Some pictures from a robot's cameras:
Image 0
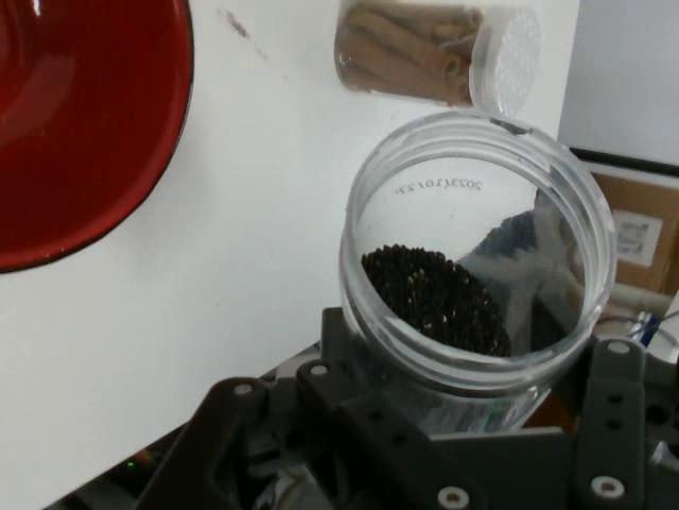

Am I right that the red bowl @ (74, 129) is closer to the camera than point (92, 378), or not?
yep
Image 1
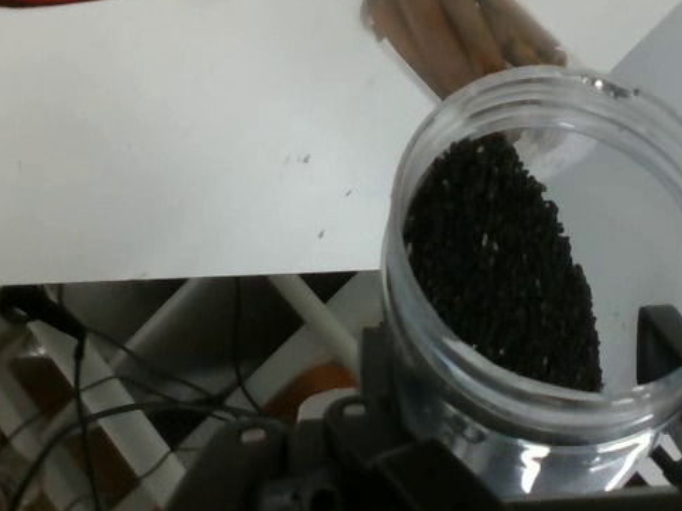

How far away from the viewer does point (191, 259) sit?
51.6 cm
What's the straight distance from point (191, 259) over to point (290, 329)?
96.3 cm
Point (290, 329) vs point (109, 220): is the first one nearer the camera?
nope
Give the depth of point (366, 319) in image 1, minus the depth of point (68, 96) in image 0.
103.8 cm
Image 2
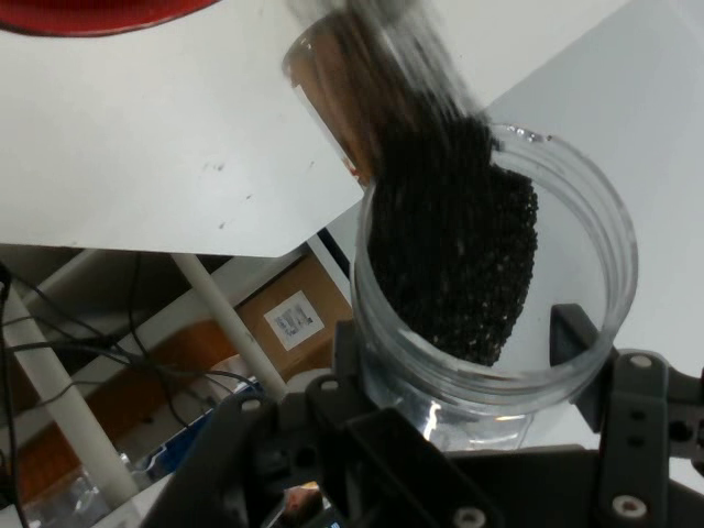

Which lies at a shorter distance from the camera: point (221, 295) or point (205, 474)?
point (205, 474)
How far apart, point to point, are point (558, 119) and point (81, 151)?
72.3 cm
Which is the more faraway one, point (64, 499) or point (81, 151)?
point (64, 499)
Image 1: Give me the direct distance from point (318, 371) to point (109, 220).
97.5 cm
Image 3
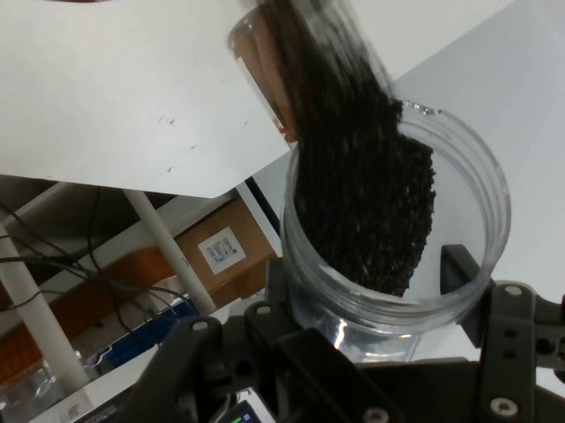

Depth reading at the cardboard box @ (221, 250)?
144.7 cm
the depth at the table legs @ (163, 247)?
124.4 cm
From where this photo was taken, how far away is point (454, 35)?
79.3 cm
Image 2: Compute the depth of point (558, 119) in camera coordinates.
92.8 cm
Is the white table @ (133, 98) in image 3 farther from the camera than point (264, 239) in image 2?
nope
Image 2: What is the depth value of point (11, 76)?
28.2 cm
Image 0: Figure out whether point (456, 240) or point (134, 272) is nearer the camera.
point (456, 240)
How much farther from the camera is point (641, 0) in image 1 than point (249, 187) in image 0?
30.9 cm
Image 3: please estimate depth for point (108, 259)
136.0 cm
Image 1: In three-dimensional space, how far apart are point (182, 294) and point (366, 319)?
33.5 cm
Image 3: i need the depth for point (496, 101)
91.4 cm
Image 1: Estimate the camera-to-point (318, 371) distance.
137.1 cm
